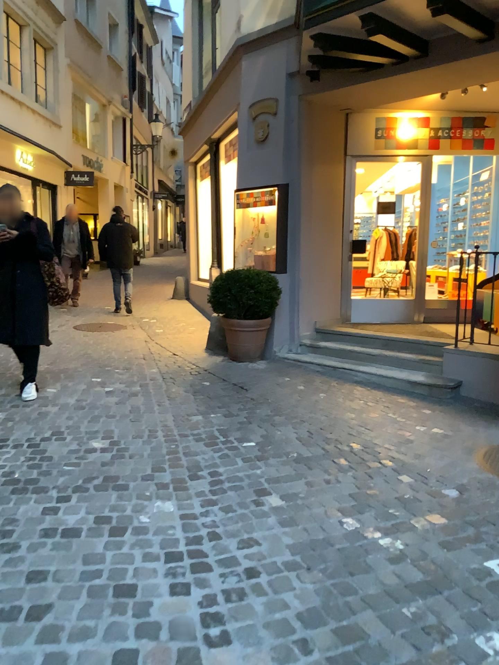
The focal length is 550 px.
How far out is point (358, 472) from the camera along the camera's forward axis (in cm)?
317

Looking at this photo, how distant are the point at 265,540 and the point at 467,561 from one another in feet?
2.81

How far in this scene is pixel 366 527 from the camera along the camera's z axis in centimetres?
256

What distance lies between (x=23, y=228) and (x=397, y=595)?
3.82m

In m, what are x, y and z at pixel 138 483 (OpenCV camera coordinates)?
(-0.59, 0.84, 2.93)

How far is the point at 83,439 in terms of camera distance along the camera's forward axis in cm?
354

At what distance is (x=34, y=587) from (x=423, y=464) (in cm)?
225

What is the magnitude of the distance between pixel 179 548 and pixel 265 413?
6.46 ft

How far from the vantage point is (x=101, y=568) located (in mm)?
2154

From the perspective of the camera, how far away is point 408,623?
6.26ft

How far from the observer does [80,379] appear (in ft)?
16.2

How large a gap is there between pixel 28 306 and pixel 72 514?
92.6 inches

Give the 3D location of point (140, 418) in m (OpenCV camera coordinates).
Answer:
(-0.78, 0.67, 3.98)

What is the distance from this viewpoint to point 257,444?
357cm

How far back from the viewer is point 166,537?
240cm

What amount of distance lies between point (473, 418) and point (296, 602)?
2819 mm

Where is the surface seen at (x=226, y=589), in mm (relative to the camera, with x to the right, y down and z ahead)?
(-83, 988, 2055)

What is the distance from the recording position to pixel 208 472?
3.10 meters
